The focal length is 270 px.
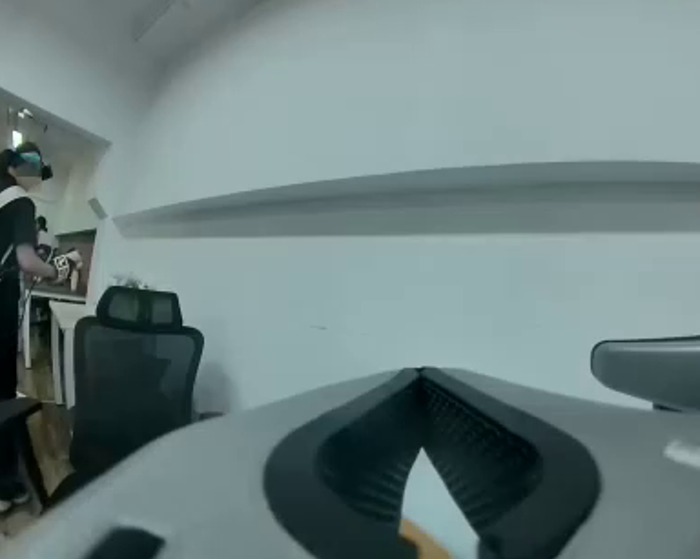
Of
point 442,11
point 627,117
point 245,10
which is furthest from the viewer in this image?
point 245,10

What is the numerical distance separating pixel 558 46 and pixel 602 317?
0.862m

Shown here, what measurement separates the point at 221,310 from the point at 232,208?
1.731 ft

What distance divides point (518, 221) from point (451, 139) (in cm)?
33.3

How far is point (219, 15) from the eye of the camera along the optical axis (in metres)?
1.688

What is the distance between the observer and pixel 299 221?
1192mm

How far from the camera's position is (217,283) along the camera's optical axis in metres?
1.434

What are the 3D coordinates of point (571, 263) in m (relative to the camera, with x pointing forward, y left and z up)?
(0.631, -0.630, 0.030)

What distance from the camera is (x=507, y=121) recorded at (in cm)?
60.9

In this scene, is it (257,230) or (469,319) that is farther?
(257,230)

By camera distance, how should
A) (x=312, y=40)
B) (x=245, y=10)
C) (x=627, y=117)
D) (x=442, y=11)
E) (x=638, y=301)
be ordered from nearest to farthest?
(x=627, y=117) < (x=638, y=301) < (x=442, y=11) < (x=312, y=40) < (x=245, y=10)

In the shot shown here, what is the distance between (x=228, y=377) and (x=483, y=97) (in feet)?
5.183

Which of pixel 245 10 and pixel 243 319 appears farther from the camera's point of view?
pixel 245 10

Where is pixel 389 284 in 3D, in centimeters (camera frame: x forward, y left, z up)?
(95.4, -13.4, -2.0)

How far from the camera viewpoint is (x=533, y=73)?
0.559 m

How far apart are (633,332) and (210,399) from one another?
1.795 m

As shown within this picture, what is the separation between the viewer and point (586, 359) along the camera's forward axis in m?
0.599

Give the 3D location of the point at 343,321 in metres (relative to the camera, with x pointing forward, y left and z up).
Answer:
(1.032, 0.025, -0.155)

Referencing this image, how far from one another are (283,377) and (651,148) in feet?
4.839

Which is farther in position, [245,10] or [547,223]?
[245,10]

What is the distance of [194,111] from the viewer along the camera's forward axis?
1598mm

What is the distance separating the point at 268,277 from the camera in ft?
4.091

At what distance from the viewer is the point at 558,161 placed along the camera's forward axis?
531mm
